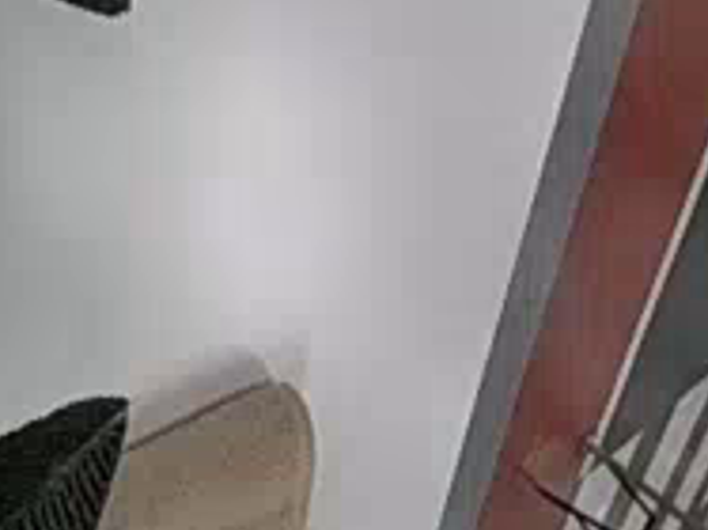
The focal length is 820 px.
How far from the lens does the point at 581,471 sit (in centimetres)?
385.9

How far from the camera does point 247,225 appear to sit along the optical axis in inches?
14.11

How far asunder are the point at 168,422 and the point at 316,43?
0.186 metres

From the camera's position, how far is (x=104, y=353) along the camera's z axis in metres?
0.343

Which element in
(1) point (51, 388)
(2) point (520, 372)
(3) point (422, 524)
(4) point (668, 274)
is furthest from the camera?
(4) point (668, 274)

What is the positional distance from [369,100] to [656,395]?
13.532ft

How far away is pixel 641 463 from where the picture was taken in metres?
4.547

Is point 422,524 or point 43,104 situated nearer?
point 43,104

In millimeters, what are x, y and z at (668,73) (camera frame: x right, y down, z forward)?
(962, -585, 2390)

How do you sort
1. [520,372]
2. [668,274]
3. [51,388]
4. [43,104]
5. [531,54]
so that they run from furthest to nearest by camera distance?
[668,274], [520,372], [531,54], [51,388], [43,104]

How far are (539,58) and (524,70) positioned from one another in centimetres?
1.2

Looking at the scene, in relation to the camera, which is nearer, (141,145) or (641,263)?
(141,145)

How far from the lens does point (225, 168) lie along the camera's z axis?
1.092 feet

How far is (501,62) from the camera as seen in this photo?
410 millimetres

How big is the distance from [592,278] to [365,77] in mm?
2565

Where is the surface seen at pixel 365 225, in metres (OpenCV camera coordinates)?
(0.007, -0.020, 0.409)

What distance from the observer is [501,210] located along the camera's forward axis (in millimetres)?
483

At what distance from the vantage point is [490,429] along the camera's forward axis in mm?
2806

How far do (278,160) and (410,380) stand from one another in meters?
0.216

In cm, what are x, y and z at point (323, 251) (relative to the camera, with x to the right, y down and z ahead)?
(-1.3, -0.7, 40.0)

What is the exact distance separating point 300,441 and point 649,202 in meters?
2.616

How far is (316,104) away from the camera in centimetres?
34.5

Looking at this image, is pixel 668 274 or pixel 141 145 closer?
pixel 141 145
